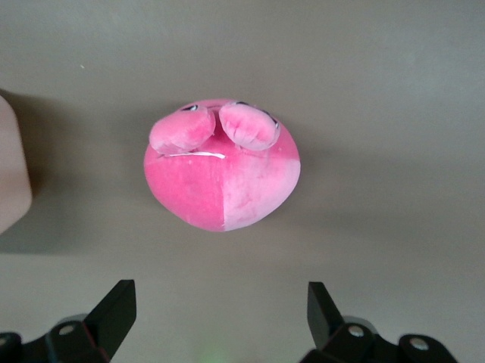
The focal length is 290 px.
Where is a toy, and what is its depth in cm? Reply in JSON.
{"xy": [223, 160], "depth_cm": 28.3}
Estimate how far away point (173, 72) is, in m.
0.384
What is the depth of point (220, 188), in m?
0.294
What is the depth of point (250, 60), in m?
0.382
